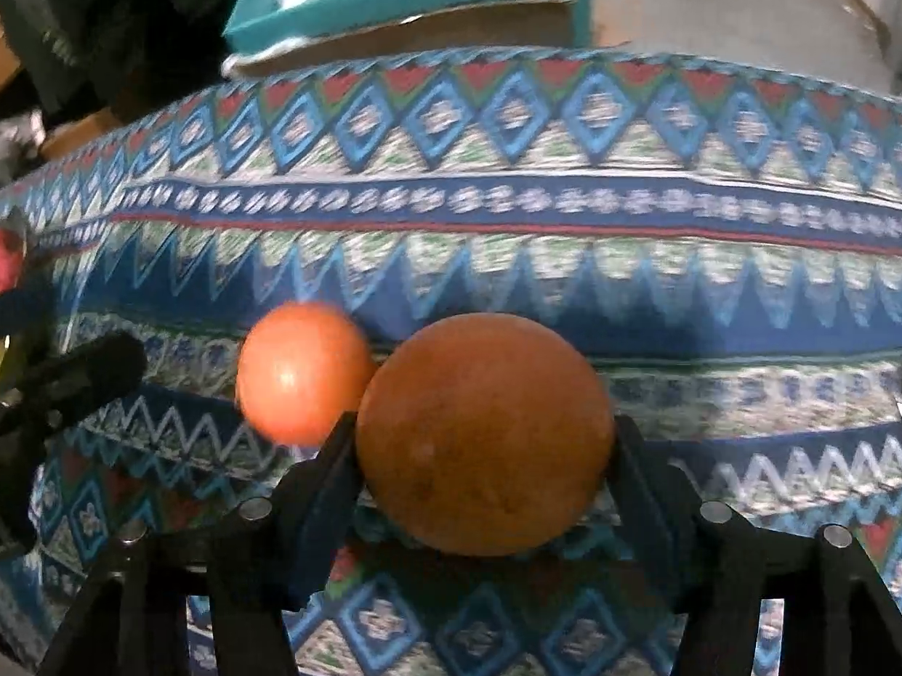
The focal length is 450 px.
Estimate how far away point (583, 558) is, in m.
0.131
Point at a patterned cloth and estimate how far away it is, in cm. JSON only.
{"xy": [749, 245], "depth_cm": 15.9}
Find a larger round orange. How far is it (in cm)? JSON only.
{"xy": [486, 422], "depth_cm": 8.4}
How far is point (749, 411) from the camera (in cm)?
14.1
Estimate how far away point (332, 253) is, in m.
0.176
